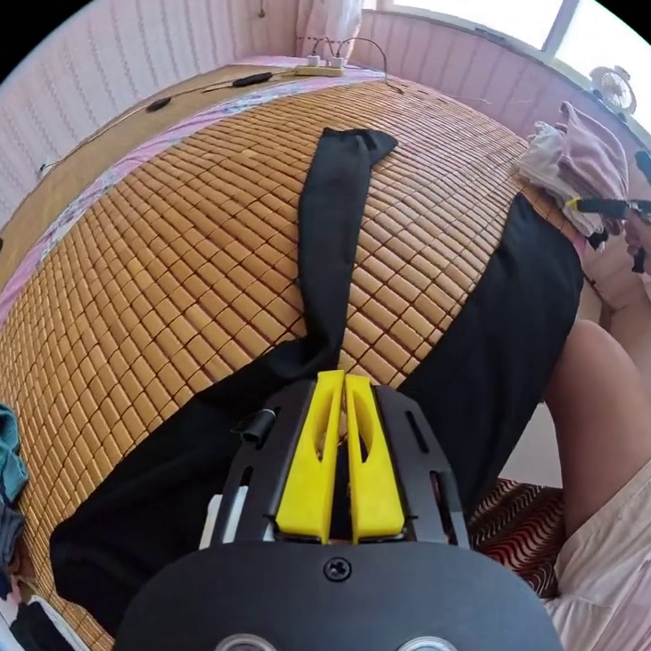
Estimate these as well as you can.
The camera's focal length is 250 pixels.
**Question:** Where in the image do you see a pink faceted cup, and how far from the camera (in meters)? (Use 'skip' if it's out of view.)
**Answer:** skip

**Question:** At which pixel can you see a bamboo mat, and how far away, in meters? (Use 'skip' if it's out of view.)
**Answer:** x=184, y=275, 0.280 meters

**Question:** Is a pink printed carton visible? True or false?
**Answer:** false

